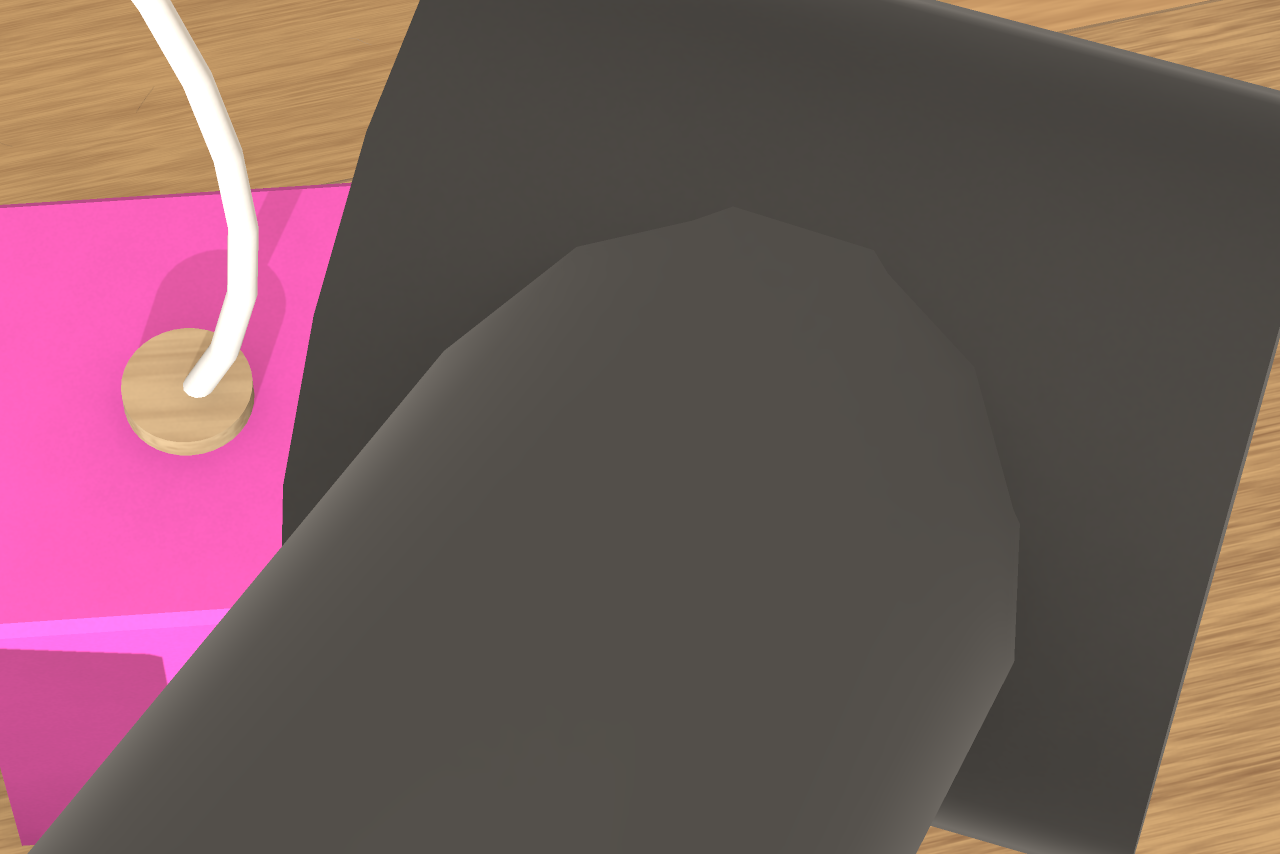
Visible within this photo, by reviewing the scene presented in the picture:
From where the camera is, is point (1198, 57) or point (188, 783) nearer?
point (188, 783)

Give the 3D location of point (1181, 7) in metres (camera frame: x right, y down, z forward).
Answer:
(0.119, -0.092, 0.966)

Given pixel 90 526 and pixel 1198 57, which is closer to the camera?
pixel 90 526

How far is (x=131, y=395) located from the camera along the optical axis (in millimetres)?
801

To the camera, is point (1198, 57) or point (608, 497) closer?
point (608, 497)

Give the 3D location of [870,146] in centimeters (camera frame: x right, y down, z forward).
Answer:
(2.3, -2.8, 44.6)

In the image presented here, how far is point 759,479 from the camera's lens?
40.2 centimetres

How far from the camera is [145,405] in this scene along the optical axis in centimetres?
80.0

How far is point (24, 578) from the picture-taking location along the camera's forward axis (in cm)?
78.8

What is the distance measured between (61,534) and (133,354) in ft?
0.121

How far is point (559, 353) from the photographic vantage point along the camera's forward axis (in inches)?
16.45

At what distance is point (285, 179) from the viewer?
1.496m

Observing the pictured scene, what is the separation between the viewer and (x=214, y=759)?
356 mm

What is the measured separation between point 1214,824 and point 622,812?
0.526 m

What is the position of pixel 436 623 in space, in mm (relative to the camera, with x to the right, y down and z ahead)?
(-17, 17, 371)

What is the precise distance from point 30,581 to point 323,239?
0.088m

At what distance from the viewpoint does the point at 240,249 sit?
0.761 m

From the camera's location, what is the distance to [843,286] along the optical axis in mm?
432

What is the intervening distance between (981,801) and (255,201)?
0.394 m

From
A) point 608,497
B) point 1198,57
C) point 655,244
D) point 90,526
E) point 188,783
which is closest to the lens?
point 188,783

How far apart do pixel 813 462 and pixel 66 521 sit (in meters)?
0.403

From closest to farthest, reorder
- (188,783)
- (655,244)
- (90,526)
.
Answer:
(188,783) < (655,244) < (90,526)

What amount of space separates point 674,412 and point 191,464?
0.403m
